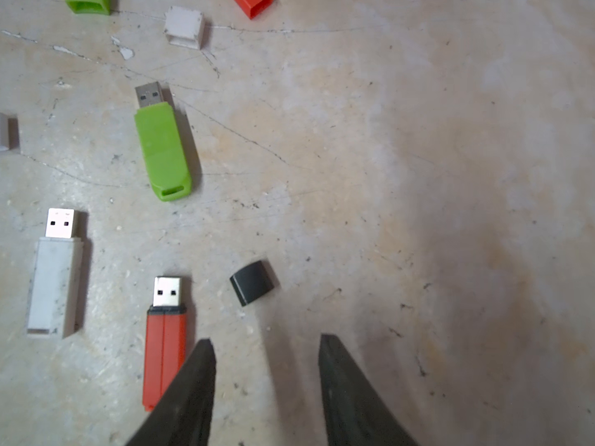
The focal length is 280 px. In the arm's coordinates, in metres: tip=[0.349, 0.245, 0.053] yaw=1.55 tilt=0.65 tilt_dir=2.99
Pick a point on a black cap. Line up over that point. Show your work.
Black cap: pixel (252, 281)
Where the gripper would land: (257, 331)
Offset right in the picture ≈ -0.003 m
Offset up in the picture ≈ 0.022 m
Picture right, in the arm's axes = (cos(yaw), sin(yaw)) = (cos(1.55), sin(1.55)) = (0.021, 1.000)
Picture up, in the arm's axes = (-sin(yaw), cos(yaw)) = (-1.000, 0.021)
Move = offset right * picture right + offset up * picture up = -0.003 * (0.021, 1.000) + 0.022 * (-1.000, 0.021) = (-0.022, -0.003) m
Goal = tip + move = (0.349, 0.245) + (-0.022, -0.003) = (0.327, 0.242) m
Distance to move = sqrt((-0.022)^2 + (-0.003)^2) = 0.022 m
Already lined up (within 0.02 m)? 0.022 >= 0.02, so no
